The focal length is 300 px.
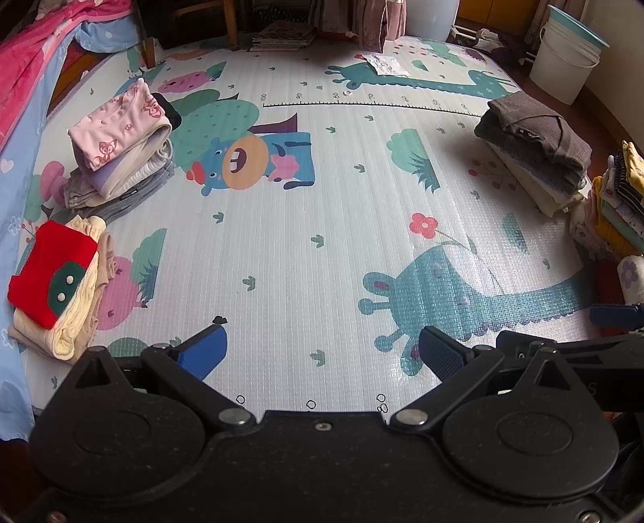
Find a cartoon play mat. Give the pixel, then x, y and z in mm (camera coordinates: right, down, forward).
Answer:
(323, 192), at (-2, -128, 563)

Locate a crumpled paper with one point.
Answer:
(382, 63)

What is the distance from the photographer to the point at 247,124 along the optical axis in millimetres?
666

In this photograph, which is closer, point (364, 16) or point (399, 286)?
point (399, 286)

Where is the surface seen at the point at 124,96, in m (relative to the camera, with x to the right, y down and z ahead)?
(-0.355, -0.290, 0.383)

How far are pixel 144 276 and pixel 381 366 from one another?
0.43m

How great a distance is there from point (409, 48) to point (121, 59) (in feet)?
3.70

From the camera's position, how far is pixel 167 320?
0.43 meters

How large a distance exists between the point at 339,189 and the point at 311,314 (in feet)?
0.84

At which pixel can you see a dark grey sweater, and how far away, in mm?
[536, 132], 493 mm

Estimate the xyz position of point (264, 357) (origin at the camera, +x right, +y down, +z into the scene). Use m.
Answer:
(-0.087, 0.143, 0.412)

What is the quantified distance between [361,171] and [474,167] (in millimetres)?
287

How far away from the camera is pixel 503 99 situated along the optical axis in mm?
545

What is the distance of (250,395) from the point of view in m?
0.38

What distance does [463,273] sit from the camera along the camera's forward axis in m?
0.49

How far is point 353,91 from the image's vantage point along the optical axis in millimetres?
753

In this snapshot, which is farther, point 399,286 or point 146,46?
point 146,46

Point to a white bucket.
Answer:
(566, 56)

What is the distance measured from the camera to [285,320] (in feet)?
1.45

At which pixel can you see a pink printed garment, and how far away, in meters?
[120,132], 0.378 meters

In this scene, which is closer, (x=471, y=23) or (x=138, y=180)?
(x=138, y=180)

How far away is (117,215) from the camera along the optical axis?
51.9 cm
